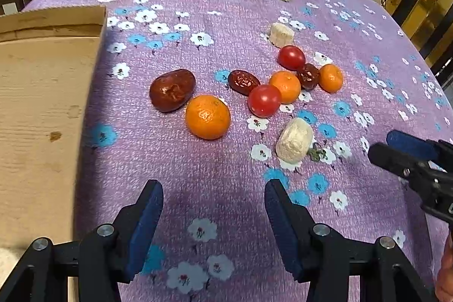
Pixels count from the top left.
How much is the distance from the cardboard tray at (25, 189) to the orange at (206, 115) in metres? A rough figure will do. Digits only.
0.15
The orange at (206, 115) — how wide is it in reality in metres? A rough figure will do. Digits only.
0.03
